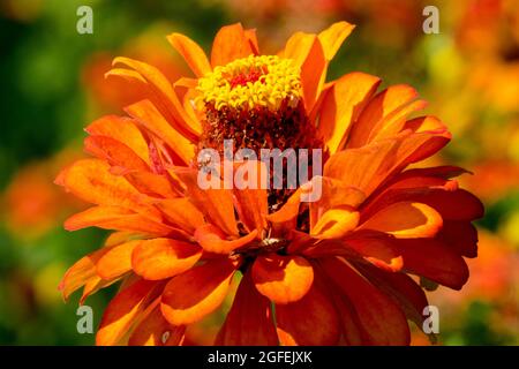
Compute the depth of the curled petal at pixel 369,305 in camera coordinates. (in metres) Digits only.
Answer:
0.274
Checking: how far is the orange petal at pixel 435,201 from the orange zinnia flower at pixel 264,226? (in metres) Digits only.
Answer:
0.035
Based on this photo, what's the distance between pixel 250,217 and the curled petal at pixel 369,305? (in metres) Digits only.
Answer:
0.029
Find the real distance, not the image one, between pixel 338,231 and pixel 234,110. (in metres) Digits only.
Answer:
0.047
How far into the scene is the orange petal at pixel 435,201, counting from the camera? (in metres) Digits only.
Answer:
0.286
